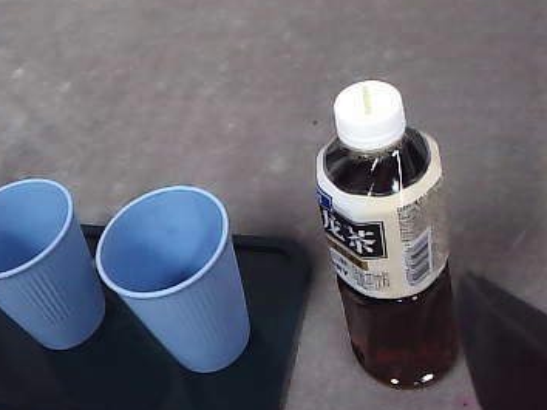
If the gripper moved sideways into the white cap at (370, 123), which side of the gripper, right or left, would lead into the contact, as the camera sees it?
right
Poking the white cap at (370, 123) so it moves toward the image's vertical centre line: right or left side?
right
With a dark bar growing down from the image's top, would the bottle at (383, 220) stay uncovered longer than the white cap at (370, 123)?
yes
